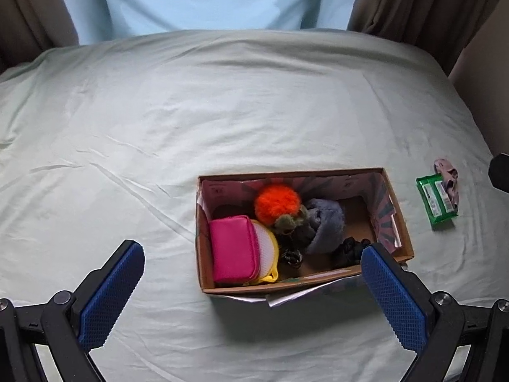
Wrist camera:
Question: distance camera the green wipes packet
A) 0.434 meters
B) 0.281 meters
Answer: A

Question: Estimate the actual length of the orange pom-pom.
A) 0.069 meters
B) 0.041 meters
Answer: A

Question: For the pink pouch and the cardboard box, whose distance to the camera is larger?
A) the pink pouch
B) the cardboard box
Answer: B

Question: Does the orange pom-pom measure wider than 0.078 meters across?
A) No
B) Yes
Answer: A

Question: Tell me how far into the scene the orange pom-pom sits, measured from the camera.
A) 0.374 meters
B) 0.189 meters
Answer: A

